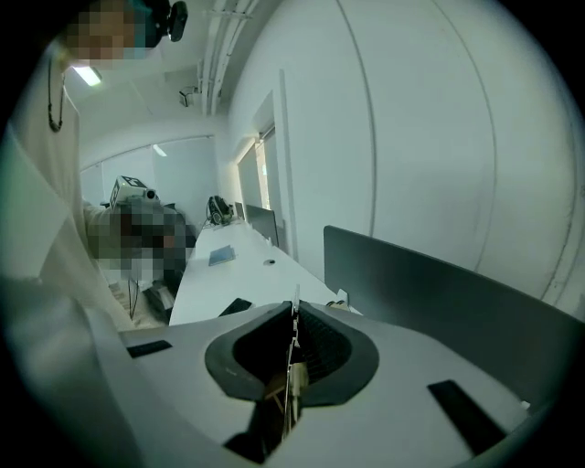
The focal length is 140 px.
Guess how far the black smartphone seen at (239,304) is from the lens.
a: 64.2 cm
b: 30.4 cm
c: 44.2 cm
c
